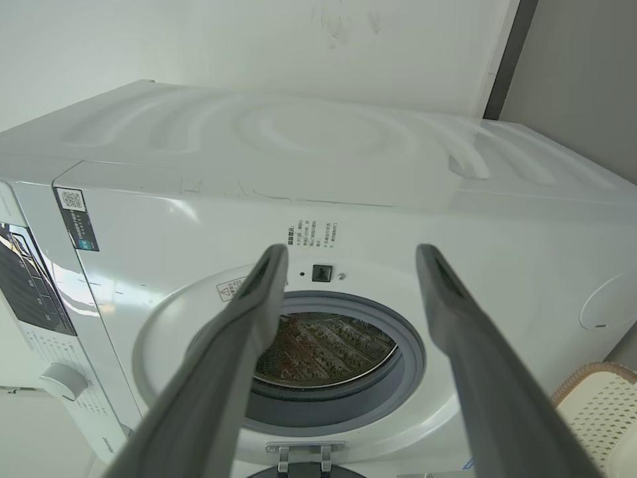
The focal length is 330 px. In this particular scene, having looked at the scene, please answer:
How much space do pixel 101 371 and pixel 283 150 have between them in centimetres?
37.4

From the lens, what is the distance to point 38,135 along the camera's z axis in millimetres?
381

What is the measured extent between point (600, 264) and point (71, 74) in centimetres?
110.6

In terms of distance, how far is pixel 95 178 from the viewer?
31.2 centimetres

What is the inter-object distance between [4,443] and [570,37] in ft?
6.296

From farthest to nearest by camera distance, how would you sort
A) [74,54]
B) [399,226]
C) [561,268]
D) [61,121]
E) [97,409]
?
[74,54] > [97,409] > [61,121] > [561,268] > [399,226]

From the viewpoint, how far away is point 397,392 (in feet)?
1.724

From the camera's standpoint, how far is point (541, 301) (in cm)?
38.6

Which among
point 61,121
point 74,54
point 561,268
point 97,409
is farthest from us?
point 74,54

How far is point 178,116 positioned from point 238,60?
387mm

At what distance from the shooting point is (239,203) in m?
0.308

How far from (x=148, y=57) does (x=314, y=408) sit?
0.855 meters

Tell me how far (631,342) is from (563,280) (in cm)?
22.7

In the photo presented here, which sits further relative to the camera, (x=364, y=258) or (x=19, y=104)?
(x=19, y=104)

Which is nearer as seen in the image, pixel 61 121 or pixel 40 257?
pixel 40 257

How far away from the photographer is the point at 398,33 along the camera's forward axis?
75.6cm

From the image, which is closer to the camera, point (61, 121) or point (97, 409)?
point (61, 121)

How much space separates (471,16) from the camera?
0.729 meters

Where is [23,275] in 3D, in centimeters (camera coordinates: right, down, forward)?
(-31.4, 3.9, 36.7)

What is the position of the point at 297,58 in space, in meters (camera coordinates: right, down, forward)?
(-0.050, -0.437, 0.793)

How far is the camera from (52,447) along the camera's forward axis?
1094 millimetres

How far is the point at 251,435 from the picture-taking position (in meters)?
0.576

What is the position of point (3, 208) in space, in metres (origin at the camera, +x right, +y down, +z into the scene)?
(-0.293, -0.029, 0.319)
